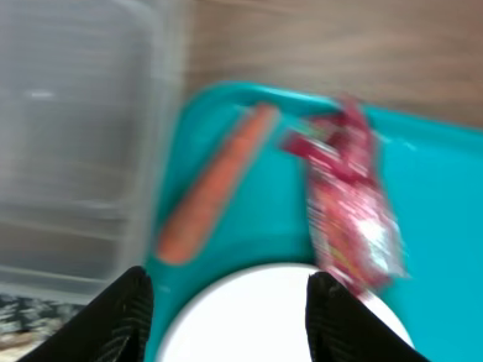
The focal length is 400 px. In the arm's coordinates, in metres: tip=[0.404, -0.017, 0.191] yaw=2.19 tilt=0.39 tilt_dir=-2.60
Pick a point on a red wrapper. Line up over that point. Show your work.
Red wrapper: at (355, 229)
Where the gripper would land: (220, 178)
Error right in the image ≈ 0.091 m
Error up in the image ≈ -0.034 m
Image right, in the arm's axes = (cos(yaw), sin(yaw)) = (cos(2.19), sin(2.19)) = (-0.580, 0.814)
Image up, in the arm's axes = (-sin(yaw), cos(yaw)) = (-0.814, -0.580)
Move = error right · image right + error up · image up = 0.091 · (-0.580, 0.814) + (-0.034) · (-0.814, -0.580) = (-0.025, 0.094) m
Target = tip + move = (0.404, -0.017) + (-0.025, 0.094) = (0.379, 0.077) m
Length of the move = √((-0.025)² + 0.094²) = 0.097 m
Lined up before the move (within 0.02 m)? 0.097 ≥ 0.02, so no
